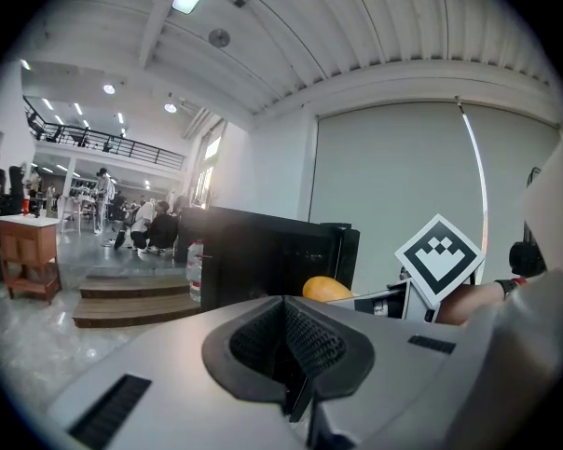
Prompt: What's the z-distance of the spot at pixel [347, 179] from the camera? I need it in centimeters.
Response: 150

Prompt: am i right that the spot at pixel [350, 110] is further from camera than the spot at pixel [212, 284]
Response: Yes

Prompt: Of the two, the spot at pixel [206, 190] and the fruit at [326, 291], which one is farther back?
Response: spot at pixel [206, 190]

Prompt: In this picture, how far from the camera is the spot at pixel [395, 171]? I need it in centimeters.
Response: 117

Prompt: Tell me how far into the scene the spot at pixel [342, 106] sits, measured from the camera. I need it in centimeters.
Response: 149

Prompt: Is distance camera to the spot at pixel [157, 187] smaller than 200 cm?
Response: No

Prompt: Using depth, how far is the fruit at [326, 291] from the spot at pixel [206, 190]? I need it in centimeters.
Response: 462

